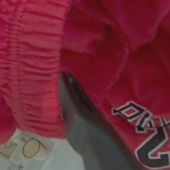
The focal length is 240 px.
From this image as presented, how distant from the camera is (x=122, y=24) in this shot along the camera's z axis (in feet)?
0.376

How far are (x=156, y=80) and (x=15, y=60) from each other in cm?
7.9

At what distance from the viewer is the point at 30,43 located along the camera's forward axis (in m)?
0.087

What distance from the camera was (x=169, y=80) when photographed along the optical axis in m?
0.140

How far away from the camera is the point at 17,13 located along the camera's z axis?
8.3 centimetres

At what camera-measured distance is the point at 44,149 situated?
16.8 centimetres

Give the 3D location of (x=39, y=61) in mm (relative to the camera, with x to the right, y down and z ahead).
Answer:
(-17, -9, 91)

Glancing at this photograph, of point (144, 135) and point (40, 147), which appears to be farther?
point (40, 147)

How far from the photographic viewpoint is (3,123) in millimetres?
119

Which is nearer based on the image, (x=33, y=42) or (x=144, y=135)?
(x=33, y=42)

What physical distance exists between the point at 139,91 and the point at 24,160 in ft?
0.278

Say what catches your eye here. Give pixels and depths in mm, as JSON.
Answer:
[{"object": "printed label", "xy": [2, 163], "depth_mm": 158}]

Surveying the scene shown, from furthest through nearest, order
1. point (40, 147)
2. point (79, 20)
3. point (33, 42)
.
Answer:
1. point (40, 147)
2. point (79, 20)
3. point (33, 42)

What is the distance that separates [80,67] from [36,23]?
50 millimetres

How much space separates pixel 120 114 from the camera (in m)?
0.145

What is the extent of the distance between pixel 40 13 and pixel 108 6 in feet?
0.122

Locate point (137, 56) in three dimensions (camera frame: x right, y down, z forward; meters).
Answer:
(0.025, -0.015, 0.137)

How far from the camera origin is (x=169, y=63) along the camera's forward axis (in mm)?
135
